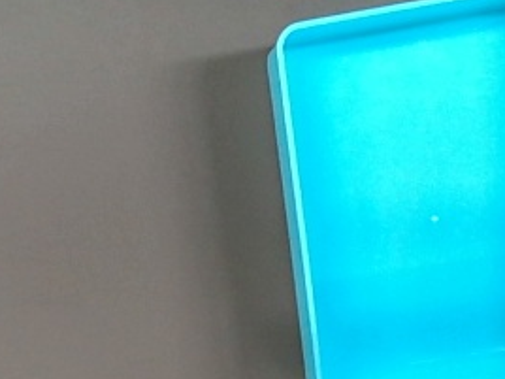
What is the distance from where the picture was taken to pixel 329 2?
1.831ft

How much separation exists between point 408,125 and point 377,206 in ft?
0.209

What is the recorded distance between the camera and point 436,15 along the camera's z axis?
1.739 feet

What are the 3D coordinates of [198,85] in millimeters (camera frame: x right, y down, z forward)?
(-41, -76, 552)

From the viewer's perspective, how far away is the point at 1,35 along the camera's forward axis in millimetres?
524

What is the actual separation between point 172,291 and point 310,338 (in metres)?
0.119

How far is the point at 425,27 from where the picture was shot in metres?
0.571

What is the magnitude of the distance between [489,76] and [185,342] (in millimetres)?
302

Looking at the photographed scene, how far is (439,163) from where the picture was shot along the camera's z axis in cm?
58.5

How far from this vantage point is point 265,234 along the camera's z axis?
1.884 feet

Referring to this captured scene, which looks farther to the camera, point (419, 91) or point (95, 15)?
point (419, 91)

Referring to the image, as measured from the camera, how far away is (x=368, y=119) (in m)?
0.573

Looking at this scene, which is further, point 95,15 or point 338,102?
point 338,102

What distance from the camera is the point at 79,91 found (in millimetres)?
538

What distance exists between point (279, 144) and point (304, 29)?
11.3 cm

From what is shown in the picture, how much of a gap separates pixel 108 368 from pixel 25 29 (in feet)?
0.883

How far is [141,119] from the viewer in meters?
0.548

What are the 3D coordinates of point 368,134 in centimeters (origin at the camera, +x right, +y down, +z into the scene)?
(8.4, -3.9, 57.5)

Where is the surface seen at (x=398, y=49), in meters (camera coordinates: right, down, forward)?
(0.103, -0.100, 0.570)

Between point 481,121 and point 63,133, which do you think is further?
point 481,121

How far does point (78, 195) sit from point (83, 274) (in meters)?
0.062
